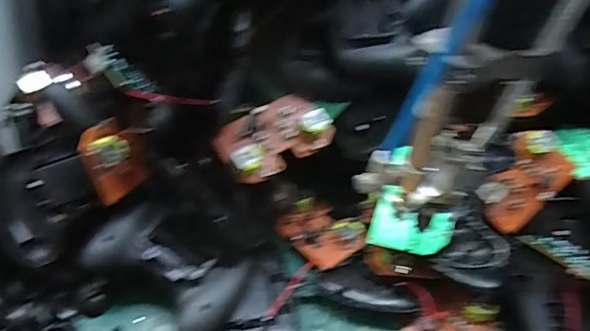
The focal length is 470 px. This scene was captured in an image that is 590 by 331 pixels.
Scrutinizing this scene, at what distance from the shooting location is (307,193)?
454 millimetres

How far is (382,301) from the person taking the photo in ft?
1.26

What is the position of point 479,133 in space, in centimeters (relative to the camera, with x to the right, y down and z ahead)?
(10.2, -1.8, 26.9)

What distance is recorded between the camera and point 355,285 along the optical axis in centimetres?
39.1

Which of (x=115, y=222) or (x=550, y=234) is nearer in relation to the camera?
(x=115, y=222)

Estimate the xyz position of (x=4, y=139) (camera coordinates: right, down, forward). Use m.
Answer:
(-0.229, -0.021, 0.363)

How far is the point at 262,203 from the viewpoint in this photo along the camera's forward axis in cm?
42.1

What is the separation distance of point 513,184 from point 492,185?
0.02 m

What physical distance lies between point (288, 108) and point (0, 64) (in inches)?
8.95

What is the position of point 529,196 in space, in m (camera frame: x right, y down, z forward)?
(0.202, 0.027, 0.418)

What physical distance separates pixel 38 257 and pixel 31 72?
0.521 feet

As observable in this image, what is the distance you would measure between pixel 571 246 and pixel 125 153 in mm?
360

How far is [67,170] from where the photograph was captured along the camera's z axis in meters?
0.39

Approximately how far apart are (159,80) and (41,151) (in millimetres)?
120

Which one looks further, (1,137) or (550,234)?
(550,234)

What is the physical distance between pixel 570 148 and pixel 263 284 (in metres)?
0.33

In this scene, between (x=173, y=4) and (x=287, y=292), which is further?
(x=287, y=292)

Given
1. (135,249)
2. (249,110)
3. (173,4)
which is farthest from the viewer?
(249,110)

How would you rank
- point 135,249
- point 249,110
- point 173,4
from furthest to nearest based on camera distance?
1. point 249,110
2. point 135,249
3. point 173,4

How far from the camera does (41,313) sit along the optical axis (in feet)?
1.11

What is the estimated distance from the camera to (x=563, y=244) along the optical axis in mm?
395

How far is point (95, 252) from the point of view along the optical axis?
0.35 metres

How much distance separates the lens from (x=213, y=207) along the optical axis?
374 millimetres
